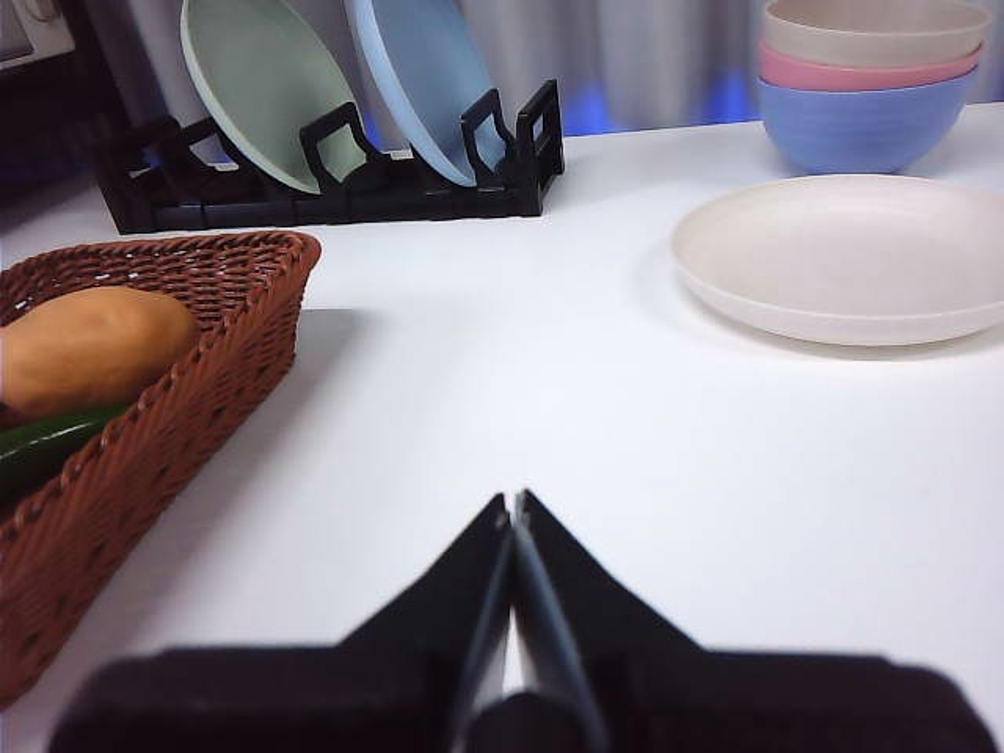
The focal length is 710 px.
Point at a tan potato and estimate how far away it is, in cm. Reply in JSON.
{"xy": [91, 345], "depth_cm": 32.2}
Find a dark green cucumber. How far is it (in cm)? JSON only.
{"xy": [36, 447], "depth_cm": 31.0}
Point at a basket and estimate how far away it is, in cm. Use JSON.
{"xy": [71, 532], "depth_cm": 23.3}
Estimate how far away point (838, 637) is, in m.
0.23
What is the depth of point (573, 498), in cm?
29.4
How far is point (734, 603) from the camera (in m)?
0.24
